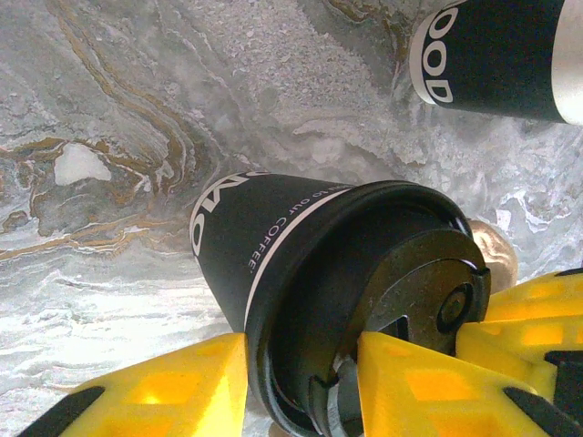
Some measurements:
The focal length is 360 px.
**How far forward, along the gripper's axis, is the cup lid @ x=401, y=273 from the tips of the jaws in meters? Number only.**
0.010

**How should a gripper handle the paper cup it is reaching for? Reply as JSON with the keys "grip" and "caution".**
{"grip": "hold gently around the sides of the cup", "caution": "avoid squeezing hard, as the cup could crush or the top could pop off"}

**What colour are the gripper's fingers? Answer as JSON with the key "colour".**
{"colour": "yellow"}

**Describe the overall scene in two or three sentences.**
A gripper with yellow fingers is reaching toward a dark disposable coffee cup with a plastic lid. Another dark cup is partly visible in the upper right corner. Both are on a marble-patterned surface with grey, white and brown swirls.

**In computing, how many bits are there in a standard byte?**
Eight bits

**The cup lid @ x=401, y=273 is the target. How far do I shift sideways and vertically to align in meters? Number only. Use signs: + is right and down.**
(0.026, -0.018)

